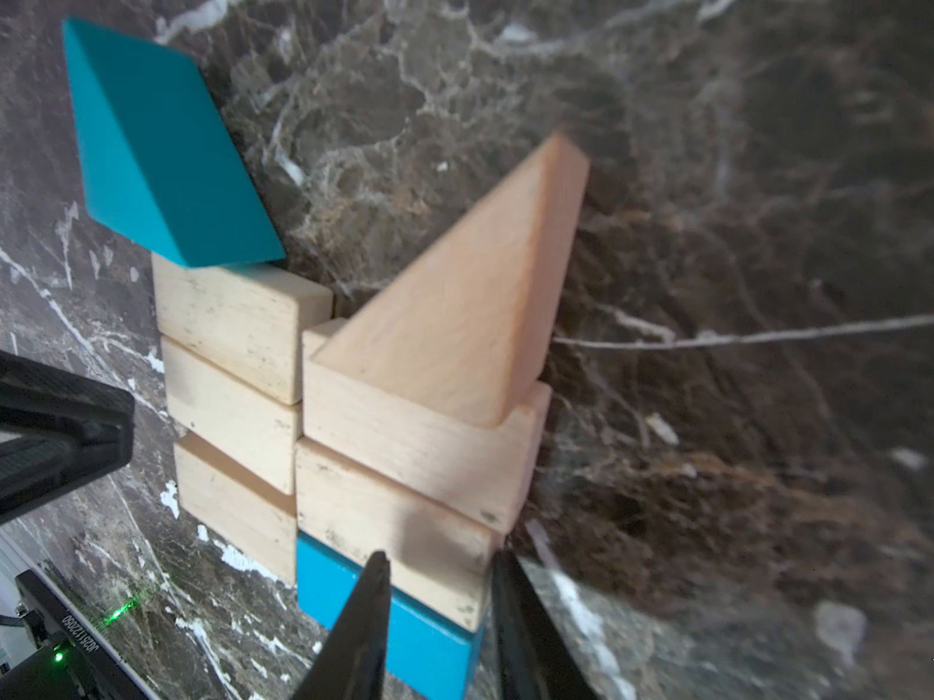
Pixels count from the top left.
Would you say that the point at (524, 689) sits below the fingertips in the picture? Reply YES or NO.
YES.
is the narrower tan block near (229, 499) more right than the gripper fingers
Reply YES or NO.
NO.
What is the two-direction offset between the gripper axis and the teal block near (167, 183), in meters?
Left: 0.064 m and up: 0.080 m.
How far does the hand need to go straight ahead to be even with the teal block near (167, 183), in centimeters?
Roughly 3.4 cm.
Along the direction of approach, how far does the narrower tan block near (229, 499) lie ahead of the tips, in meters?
Roughly 0.036 m.
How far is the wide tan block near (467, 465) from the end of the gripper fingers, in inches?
Roughly 1.2 in.
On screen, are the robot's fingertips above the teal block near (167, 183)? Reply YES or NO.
NO.
